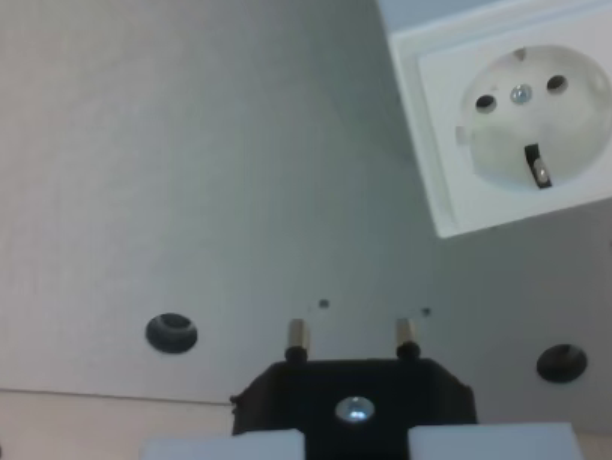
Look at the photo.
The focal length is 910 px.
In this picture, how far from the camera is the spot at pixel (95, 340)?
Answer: 327 mm
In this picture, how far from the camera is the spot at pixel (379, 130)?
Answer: 284 mm
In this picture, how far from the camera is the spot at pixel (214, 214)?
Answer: 300 mm
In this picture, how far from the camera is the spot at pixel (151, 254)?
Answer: 309 mm
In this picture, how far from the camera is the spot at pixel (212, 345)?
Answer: 327 mm
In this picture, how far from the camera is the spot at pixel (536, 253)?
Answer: 306 mm
